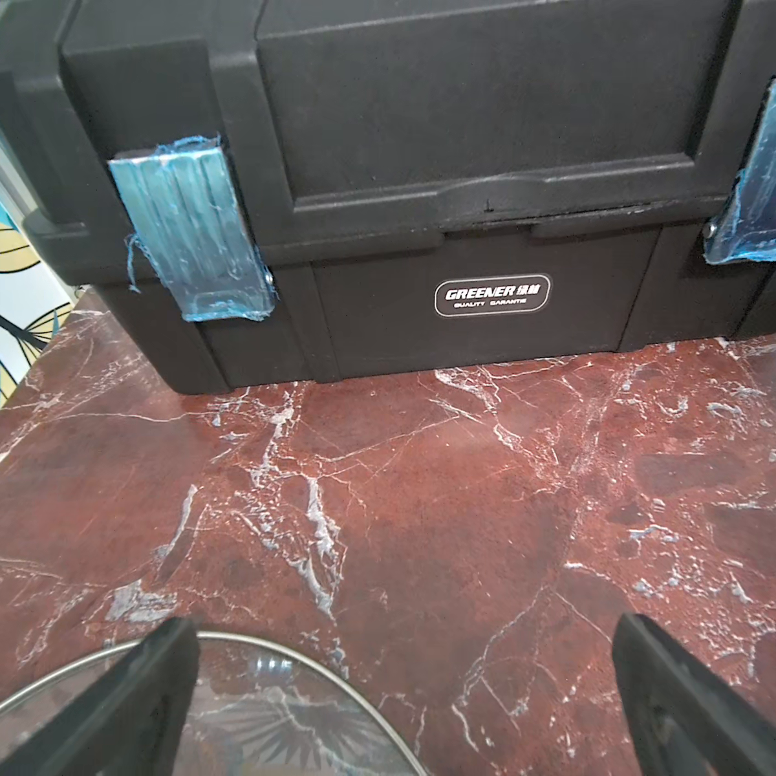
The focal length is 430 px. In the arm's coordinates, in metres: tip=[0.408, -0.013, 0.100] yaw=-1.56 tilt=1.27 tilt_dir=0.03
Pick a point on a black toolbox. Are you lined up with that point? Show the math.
Black toolbox: at (458, 143)
Going straight down, the gripper lands at: (419, 723)
Gap right in the image ≈ 0.026 m
Gap up in the image ≈ 0.154 m
Image right, in the arm's axes = (cos(yaw), sin(yaw)) = (cos(-1.56), sin(-1.56)) = (0.011, -1.000)
Image up, in the arm's axes = (-sin(yaw), cos(yaw)) = (1.000, 0.011)
Move = gap right × image right + gap up × image up = 0.026 × (0.011, -1.000) + 0.154 × (1.000, 0.011) = (0.154, -0.024) m
New position = tip + move = (0.408, -0.013) + (0.154, -0.024) = (0.562, -0.037) m
Distance to move = √(0.154² + (-0.024)²) = 0.156 m
Lined up (within 0.02 m)? 0.156 ≥ 0.02, so no
